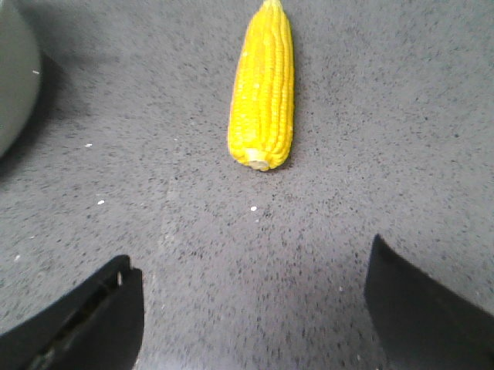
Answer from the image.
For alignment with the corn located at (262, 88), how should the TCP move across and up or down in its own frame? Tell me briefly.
It's 1.0 centimeters right and 3.1 centimeters up.
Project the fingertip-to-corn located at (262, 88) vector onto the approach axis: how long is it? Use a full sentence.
The approach-axis offset between the TCP and the corn located at (262, 88) is 20.7 centimeters.
